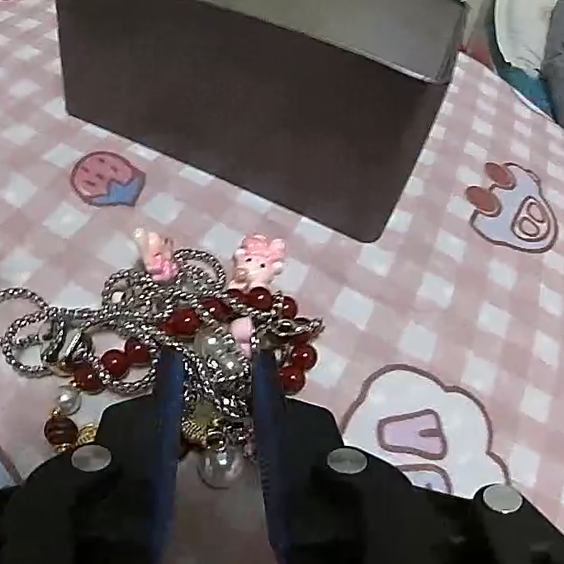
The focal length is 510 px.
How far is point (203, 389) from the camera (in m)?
0.125
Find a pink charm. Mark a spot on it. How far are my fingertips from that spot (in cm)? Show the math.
Where the fingertips would meet: pixel (217, 379), depth ~ 12.9 cm
Pink charm: pixel (158, 252), depth ~ 15.0 cm
Forward = object depth - fingertip depth = 15.0 - 12.9 = 2.1 cm
Right of the fingertips ~ -1.7 cm
Down from the fingertips ~ -3.2 cm
Total distance = sqrt(forward**2 + right**2 + down**2) = sqrt(2.1**2 + (-1.7)**2 + (-3.2)**2) = 4.2 cm
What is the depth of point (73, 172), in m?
0.183
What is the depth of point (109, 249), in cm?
16.2
